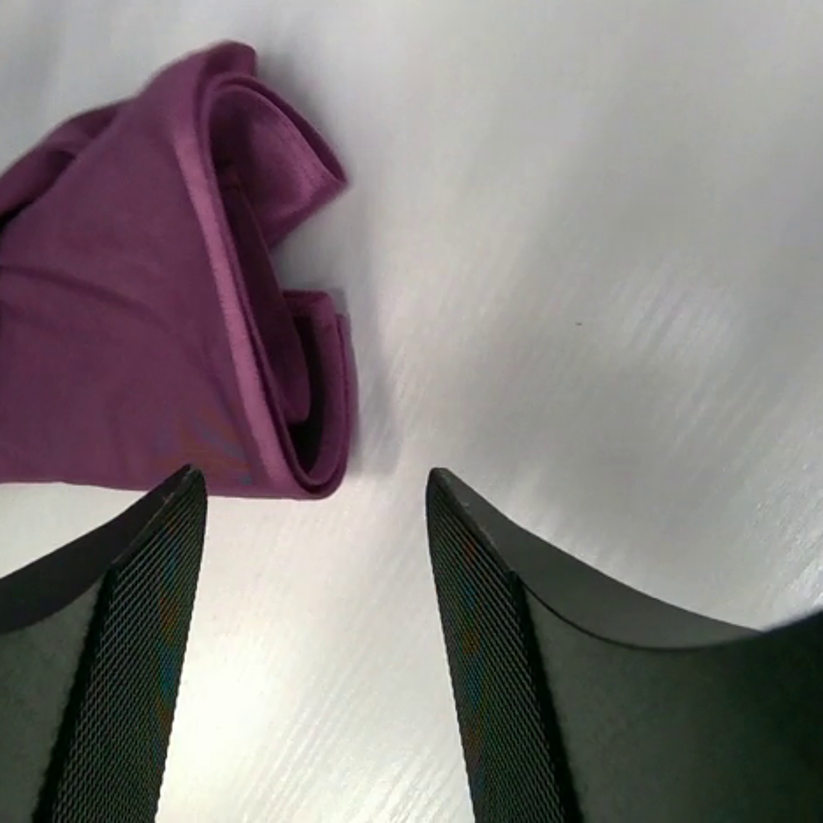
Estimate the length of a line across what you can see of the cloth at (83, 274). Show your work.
Real size ≈ 13.2 cm
Opposite edges: (77, 116), (93, 485)
Apparent size = sqrt((93 - 77)^2 + (485 - 116)^2) = 369 px
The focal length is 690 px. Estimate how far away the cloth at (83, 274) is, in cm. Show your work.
Distance = focal length * real size / apparent size = 690 * 13.2 / 369 = 24.7 cm
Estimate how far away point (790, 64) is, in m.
0.146
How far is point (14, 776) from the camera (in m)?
0.063
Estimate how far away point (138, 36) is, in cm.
24.1
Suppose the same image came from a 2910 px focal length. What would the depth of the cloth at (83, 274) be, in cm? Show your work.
Distance = focal length * real size / apparent size = 2910 * 13.2 / 369 = 104.1 cm
